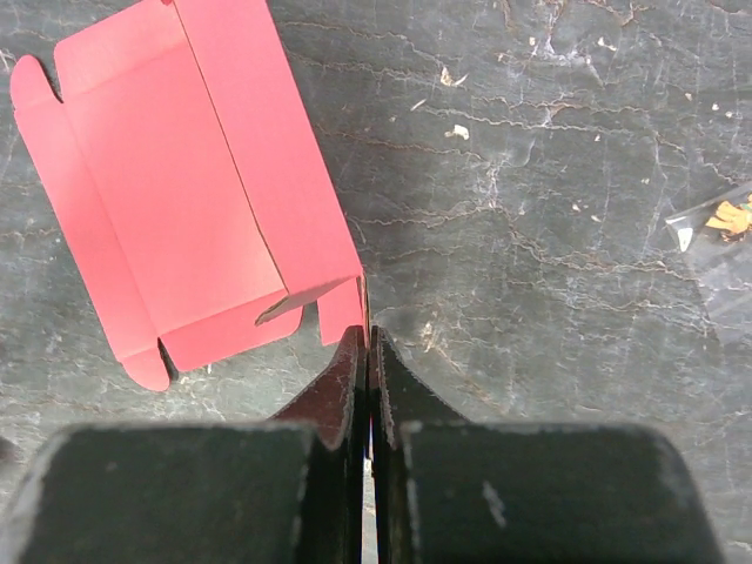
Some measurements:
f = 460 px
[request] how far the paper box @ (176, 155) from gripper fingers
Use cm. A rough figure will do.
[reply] 13
